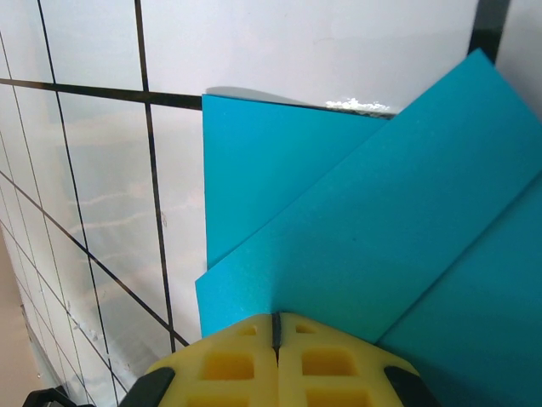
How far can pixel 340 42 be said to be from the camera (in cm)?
6.2

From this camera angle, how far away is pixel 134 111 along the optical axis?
0.405 ft

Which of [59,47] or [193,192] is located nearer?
[193,192]

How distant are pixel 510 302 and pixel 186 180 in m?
0.090

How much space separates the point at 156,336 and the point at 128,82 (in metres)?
0.118

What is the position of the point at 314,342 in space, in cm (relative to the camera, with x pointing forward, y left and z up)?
(7.2, -0.9, -3.0)

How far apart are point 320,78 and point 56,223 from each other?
25.9cm

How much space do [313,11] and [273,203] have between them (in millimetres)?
42

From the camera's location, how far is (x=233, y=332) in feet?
0.253

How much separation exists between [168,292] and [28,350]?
68.8 centimetres

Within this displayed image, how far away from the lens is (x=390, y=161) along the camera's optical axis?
60 mm

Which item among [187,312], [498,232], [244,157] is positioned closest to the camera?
[498,232]

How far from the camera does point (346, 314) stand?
75mm

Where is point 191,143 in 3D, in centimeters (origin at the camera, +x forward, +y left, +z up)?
(10.3, 2.4, 1.8)

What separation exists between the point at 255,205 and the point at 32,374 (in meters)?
0.808

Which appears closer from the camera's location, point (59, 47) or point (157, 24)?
point (157, 24)

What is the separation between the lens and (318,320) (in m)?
0.082

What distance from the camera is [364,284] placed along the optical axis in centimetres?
7.0

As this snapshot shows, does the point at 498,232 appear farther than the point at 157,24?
No

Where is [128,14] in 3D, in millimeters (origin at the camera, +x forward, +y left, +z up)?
(111, 47, 62)

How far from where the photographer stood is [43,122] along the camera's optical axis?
21.0cm

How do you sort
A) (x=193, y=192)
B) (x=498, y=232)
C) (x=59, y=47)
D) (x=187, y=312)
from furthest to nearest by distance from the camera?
1. (x=59, y=47)
2. (x=187, y=312)
3. (x=193, y=192)
4. (x=498, y=232)

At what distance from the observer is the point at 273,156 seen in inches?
3.16
